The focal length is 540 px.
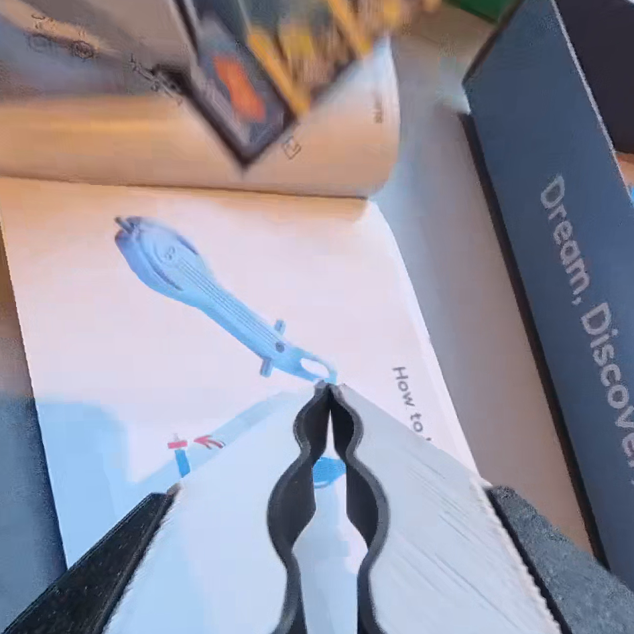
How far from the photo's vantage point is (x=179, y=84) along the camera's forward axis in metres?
0.18

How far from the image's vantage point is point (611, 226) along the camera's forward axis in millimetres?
203

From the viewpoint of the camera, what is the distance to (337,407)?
12.4 centimetres

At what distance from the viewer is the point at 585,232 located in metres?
0.21

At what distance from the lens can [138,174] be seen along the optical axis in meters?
0.19

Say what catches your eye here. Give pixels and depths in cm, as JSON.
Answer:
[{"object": "booklet", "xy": [194, 302], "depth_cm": 17.7}, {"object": "white instruction sheet", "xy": [222, 330], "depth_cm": 17.5}]

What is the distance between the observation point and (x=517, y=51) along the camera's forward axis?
25.9cm

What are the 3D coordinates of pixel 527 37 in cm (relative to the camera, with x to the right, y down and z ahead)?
(8.9, -10.9, 25.5)

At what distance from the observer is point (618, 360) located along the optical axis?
191 millimetres

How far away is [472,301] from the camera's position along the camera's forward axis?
230 millimetres

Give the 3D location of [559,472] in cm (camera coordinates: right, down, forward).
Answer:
(9.7, 6.3, 20.1)
